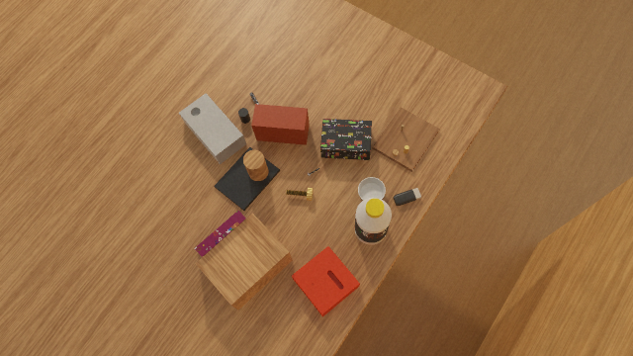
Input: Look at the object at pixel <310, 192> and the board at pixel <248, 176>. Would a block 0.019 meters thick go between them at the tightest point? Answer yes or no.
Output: Yes.
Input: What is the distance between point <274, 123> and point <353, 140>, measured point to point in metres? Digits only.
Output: 0.153
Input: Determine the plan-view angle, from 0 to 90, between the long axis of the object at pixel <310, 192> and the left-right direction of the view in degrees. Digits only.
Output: 6
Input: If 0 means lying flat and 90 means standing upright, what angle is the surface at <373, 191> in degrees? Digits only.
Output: 0
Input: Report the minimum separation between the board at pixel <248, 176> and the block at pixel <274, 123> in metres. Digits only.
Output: 0.020
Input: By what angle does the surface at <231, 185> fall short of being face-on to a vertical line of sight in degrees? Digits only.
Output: 0
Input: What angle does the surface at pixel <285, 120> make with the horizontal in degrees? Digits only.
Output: 0
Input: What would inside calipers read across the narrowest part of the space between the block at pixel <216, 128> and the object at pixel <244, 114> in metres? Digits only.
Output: 0.022
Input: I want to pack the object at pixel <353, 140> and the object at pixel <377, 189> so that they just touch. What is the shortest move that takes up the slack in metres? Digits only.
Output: 0.042
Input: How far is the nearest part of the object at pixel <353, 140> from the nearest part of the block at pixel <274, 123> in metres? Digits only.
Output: 0.029
